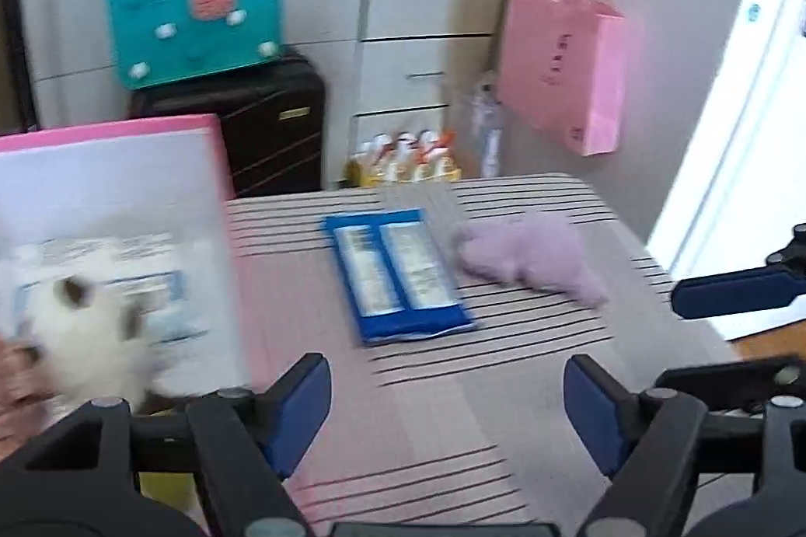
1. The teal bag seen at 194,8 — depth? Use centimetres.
81.4 centimetres
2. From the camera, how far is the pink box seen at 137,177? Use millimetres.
362 millimetres
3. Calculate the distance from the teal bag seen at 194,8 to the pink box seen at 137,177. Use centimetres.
58.0 centimetres
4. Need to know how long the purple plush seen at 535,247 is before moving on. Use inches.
4.0 inches
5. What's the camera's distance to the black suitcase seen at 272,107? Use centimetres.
96.3 centimetres
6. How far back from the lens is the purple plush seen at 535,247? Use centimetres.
44.4 centimetres
